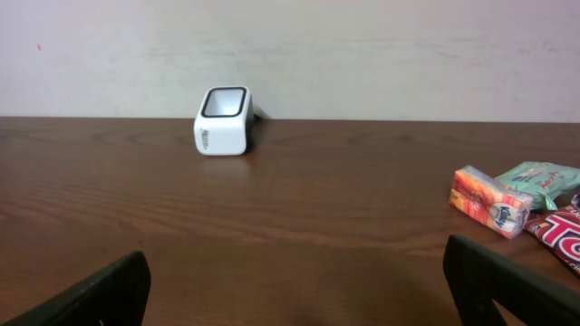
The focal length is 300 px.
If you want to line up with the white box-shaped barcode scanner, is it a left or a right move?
left

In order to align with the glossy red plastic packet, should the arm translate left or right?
right

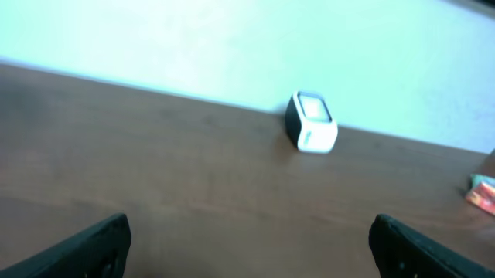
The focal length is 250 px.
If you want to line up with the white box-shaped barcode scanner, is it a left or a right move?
right

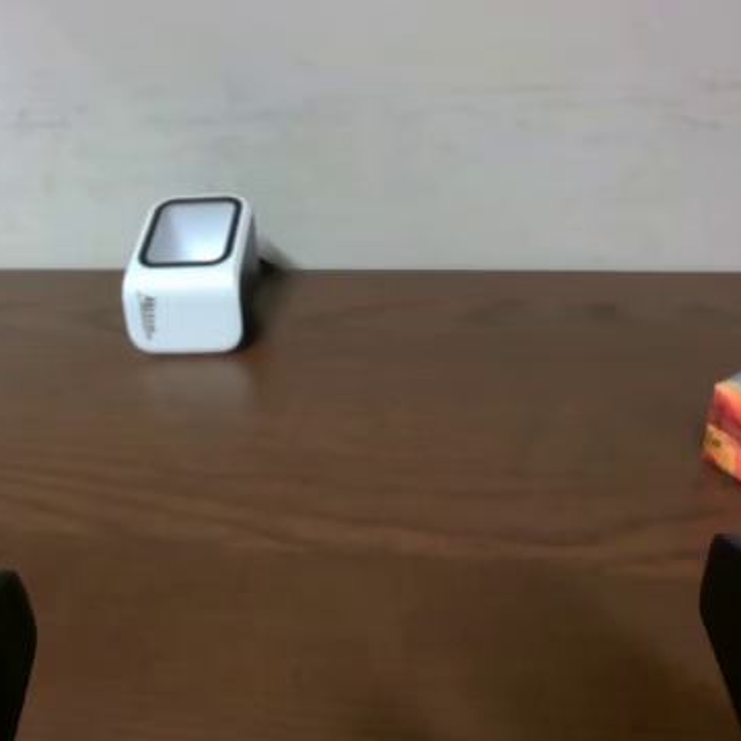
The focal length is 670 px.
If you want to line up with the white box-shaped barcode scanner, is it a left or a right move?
left

